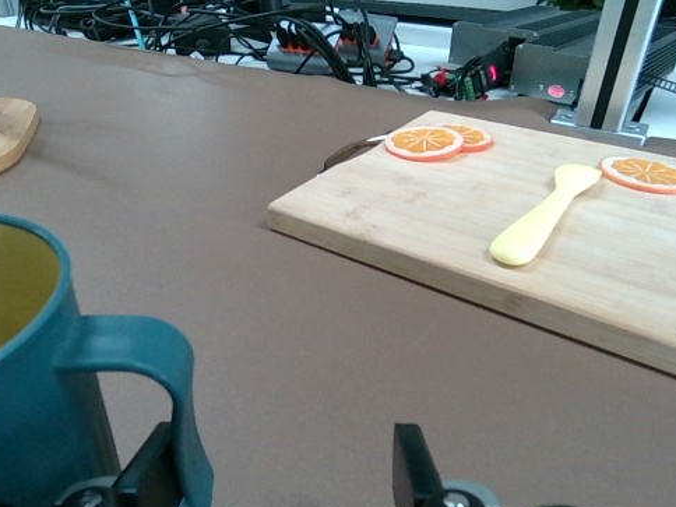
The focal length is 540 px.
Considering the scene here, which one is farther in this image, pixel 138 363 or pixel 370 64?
pixel 370 64

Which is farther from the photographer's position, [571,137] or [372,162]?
[571,137]

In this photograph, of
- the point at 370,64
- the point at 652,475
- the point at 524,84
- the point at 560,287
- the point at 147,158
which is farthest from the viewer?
the point at 370,64

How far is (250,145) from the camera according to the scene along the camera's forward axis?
0.464 m

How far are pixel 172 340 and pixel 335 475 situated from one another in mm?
96

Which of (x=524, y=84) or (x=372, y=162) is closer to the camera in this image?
(x=372, y=162)

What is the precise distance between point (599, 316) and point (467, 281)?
62 mm

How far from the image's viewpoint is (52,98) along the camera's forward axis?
57.8 centimetres

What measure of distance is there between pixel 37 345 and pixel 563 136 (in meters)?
0.436

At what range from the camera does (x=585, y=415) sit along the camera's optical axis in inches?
8.54

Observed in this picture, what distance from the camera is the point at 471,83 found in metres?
0.606

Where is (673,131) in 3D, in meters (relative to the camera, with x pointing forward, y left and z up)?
(0.537, -0.328, 0.119)

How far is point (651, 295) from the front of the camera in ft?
0.855

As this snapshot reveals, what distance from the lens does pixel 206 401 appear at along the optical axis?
0.715 feet

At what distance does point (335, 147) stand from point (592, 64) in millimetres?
232

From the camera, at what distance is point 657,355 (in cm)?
23.7

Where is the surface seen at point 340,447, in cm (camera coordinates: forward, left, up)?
(20.1, -0.1, -7.3)

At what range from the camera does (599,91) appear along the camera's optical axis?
47.7 centimetres

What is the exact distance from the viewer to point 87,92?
0.596m

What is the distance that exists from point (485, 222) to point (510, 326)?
0.076 meters

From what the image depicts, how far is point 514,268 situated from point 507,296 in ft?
0.060

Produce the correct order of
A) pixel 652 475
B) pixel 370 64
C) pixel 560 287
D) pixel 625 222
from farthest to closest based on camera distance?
pixel 370 64 > pixel 625 222 > pixel 560 287 > pixel 652 475

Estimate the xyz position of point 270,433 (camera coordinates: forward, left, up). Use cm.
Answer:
(20.5, 2.6, -6.9)
